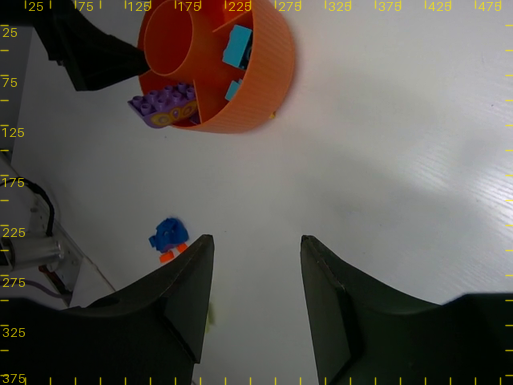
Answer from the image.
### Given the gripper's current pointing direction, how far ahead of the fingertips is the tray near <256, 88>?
168 millimetres

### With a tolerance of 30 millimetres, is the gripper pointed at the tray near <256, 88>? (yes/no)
Yes

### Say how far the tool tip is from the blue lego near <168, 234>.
311 millimetres

